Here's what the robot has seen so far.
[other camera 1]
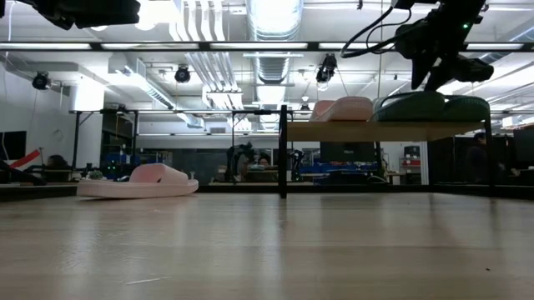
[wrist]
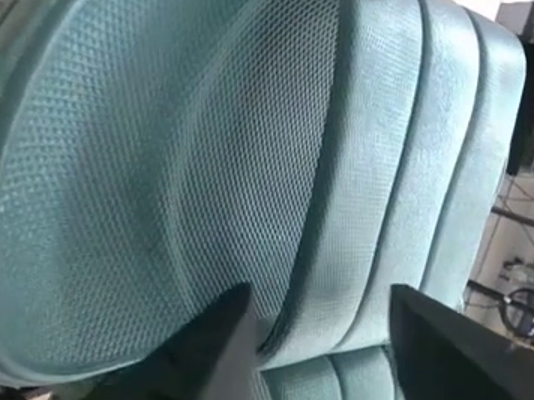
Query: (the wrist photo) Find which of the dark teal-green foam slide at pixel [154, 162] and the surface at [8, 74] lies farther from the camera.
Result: the dark teal-green foam slide at pixel [154, 162]
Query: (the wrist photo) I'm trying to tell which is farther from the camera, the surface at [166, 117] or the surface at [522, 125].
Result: the surface at [522, 125]
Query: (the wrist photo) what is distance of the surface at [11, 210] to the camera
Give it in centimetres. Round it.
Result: around 9 cm
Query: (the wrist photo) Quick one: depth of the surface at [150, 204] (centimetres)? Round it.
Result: around 10 cm
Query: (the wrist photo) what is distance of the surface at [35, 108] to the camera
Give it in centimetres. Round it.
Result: around 9 cm
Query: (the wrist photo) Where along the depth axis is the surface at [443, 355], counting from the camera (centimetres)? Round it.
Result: around 8 cm
